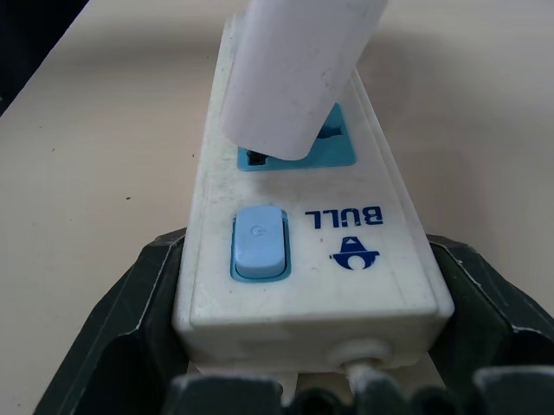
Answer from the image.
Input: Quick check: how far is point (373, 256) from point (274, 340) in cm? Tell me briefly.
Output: The vector from point (373, 256) to point (274, 340) has a length of 2.6 cm.
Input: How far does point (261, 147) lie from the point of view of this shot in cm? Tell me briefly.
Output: The camera sees point (261, 147) at a depth of 8.1 cm.
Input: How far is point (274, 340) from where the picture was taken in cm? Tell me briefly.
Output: The range from the camera to point (274, 340) is 6.8 cm.
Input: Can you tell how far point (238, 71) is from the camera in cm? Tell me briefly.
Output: Measured from the camera, point (238, 71) is 7.2 cm away.
